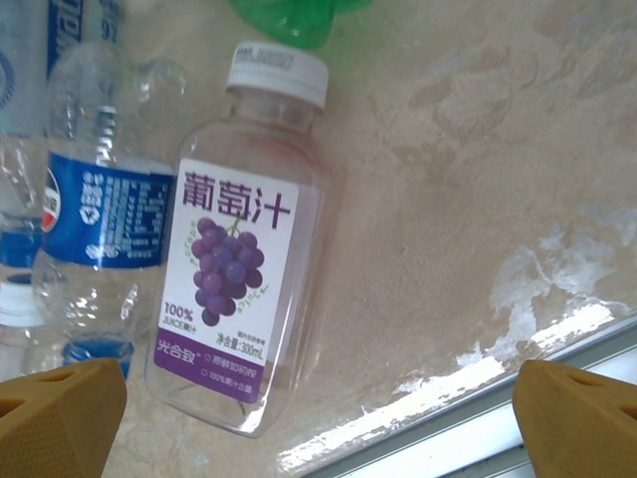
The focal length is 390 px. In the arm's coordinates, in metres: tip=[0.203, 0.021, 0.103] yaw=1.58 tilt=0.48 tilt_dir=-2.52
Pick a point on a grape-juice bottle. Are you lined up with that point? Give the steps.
Grape-juice bottle: pixel (239, 289)
Where the gripper would land: (377, 293)
Error right in the image ≈ -0.050 m
Error up in the image ≈ 0.007 m
Image right, in the arm's axes = (cos(yaw), sin(yaw)) = (cos(1.58), sin(1.58)) = (-0.009, 1.000)
Image up, in the arm's axes = (-sin(yaw), cos(yaw)) = (-1.000, -0.009)
Move = error right × image right + error up × image up = -0.050 × (-0.009, 1.000) + 0.007 × (-1.000, -0.009) = (-0.007, -0.050) m
New position = tip + move = (0.203, 0.021) + (-0.007, -0.050) = (0.196, -0.029) m
Distance to move = √((-0.007)² + (-0.050)²) = 0.050 m
Lined up (within 0.02 m)? 0.050 ≥ 0.02, so no
